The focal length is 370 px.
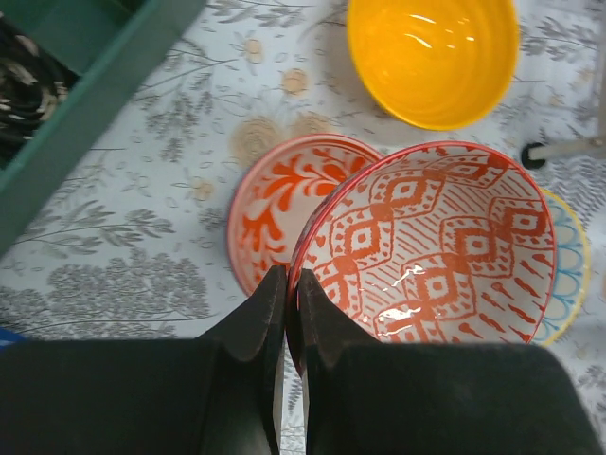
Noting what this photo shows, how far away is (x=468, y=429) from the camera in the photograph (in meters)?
0.029

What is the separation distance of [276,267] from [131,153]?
0.171m

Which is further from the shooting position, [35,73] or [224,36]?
[224,36]

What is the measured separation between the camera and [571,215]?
26.8 cm

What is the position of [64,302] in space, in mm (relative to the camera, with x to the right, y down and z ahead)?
(-158, 49, 252)

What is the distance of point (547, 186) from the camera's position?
328mm

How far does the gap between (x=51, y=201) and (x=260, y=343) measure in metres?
0.236

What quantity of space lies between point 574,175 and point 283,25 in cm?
28.7

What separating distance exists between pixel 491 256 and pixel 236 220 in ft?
0.430

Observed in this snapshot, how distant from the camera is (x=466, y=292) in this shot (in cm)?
18.1

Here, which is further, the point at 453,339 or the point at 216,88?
the point at 216,88

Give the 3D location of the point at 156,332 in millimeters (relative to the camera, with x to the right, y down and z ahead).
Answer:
(-100, 73, 267)

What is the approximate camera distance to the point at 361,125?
28.8cm

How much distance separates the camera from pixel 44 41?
0.238 m

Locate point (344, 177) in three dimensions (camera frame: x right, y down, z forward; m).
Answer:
(0.032, -0.035, 0.246)

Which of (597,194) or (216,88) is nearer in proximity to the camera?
(216,88)

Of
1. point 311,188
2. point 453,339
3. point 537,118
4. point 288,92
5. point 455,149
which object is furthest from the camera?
point 537,118

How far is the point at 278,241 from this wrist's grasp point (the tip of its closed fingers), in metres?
0.106

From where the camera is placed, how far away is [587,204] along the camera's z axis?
1.108ft

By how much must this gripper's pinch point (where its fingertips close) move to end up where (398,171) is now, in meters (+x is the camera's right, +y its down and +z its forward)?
(0.045, -0.043, 0.009)

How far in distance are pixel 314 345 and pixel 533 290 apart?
13.0 centimetres

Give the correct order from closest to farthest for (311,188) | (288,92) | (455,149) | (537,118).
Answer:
(455,149) < (311,188) < (288,92) < (537,118)

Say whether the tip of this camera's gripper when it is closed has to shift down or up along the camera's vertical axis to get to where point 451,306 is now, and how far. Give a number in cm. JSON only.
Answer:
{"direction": "down", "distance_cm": 2.0}

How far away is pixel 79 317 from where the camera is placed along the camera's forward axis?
0.254 metres

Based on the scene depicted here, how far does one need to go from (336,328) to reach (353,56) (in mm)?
200

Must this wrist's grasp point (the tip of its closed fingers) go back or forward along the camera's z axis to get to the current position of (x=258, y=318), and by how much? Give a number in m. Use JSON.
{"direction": "back", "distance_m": 0.058}

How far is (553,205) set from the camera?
267 mm
